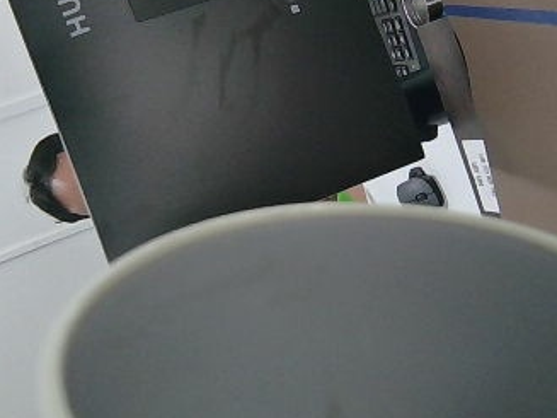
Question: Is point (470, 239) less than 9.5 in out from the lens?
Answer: yes

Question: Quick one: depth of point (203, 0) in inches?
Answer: 28.4 in

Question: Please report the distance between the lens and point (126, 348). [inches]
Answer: 4.9 in

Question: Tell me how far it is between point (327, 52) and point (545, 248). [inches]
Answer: 25.0 in

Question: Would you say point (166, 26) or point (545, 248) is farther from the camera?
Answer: point (166, 26)

